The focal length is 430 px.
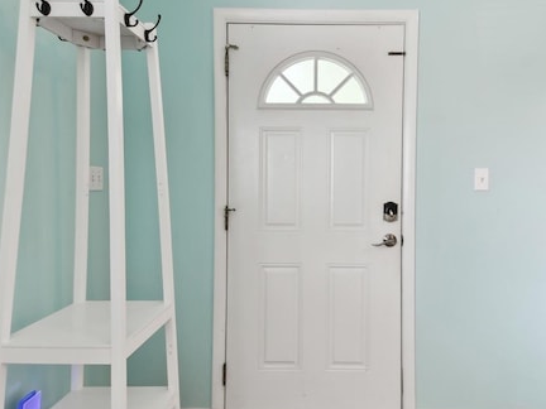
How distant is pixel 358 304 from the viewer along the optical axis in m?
2.16

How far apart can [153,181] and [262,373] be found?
3.64 ft

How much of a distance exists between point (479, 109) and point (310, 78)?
861mm

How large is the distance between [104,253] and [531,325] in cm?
213

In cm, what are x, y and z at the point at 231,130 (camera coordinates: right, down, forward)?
(-20, -37, 217)

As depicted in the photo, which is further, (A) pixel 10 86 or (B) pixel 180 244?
(B) pixel 180 244

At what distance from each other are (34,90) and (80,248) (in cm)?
60

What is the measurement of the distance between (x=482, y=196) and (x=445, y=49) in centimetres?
76

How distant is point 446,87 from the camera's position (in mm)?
2045

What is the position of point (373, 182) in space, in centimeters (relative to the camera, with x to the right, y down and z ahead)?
(51, -11, 211)

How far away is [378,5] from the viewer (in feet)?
6.75

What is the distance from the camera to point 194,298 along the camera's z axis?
7.34ft

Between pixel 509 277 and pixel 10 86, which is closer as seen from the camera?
pixel 10 86

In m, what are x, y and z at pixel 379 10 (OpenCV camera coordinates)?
(0.53, -0.96, 2.05)

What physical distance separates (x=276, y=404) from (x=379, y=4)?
6.78ft

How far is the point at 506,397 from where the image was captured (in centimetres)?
209

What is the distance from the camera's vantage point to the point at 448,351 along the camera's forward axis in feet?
6.92

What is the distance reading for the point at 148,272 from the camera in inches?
88.8

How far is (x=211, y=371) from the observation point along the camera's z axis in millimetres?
2231

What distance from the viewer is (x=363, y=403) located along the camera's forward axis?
2162mm
